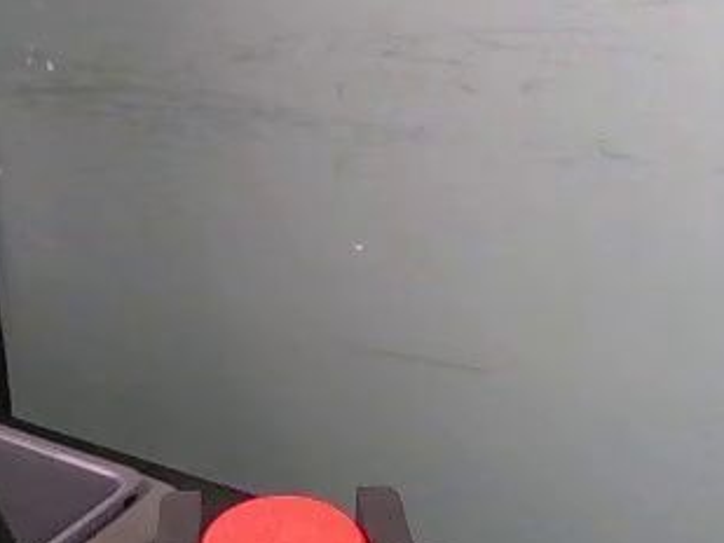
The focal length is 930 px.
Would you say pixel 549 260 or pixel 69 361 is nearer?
pixel 549 260

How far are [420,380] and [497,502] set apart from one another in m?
0.115

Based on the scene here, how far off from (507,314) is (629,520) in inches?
7.04

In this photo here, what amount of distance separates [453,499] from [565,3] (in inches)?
16.33

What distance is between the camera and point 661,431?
28.42 inches

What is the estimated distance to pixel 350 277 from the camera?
786 millimetres

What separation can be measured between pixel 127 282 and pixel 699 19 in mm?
549

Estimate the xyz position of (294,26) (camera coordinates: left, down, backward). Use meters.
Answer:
(0.055, -0.198, -0.732)

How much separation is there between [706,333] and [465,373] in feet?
0.593

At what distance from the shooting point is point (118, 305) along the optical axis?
0.905m

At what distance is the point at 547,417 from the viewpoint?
75.5 centimetres

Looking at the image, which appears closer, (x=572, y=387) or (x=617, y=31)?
(x=617, y=31)

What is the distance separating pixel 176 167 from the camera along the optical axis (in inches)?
32.39

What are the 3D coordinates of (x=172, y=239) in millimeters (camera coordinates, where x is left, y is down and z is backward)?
(178, -30, -852)

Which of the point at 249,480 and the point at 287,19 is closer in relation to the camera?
the point at 287,19

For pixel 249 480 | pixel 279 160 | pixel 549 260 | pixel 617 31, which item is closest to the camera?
pixel 617 31

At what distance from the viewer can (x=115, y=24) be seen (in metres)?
0.799

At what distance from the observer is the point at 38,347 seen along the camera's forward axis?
97.6 cm

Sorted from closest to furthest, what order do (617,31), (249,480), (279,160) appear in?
1. (617,31)
2. (279,160)
3. (249,480)

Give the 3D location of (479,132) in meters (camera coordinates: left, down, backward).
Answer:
(-0.085, -0.105, -0.702)

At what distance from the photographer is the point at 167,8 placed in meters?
0.772

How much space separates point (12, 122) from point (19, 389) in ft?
1.021

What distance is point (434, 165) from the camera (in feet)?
2.375
